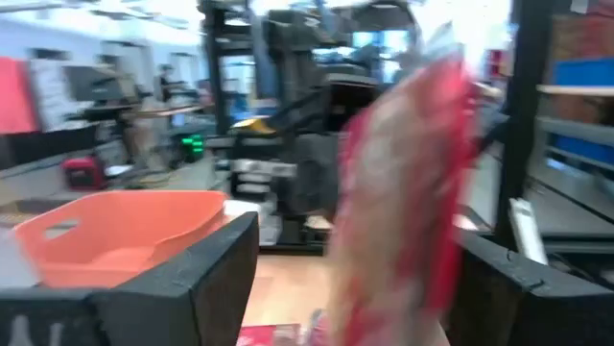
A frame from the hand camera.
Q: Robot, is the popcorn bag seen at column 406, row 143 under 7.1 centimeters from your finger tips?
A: yes
